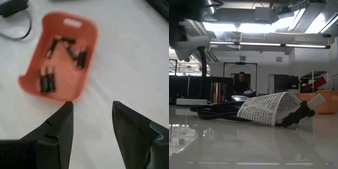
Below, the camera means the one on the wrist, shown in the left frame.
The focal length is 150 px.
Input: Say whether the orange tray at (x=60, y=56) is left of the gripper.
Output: yes
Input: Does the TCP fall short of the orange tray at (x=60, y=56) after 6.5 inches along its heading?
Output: yes
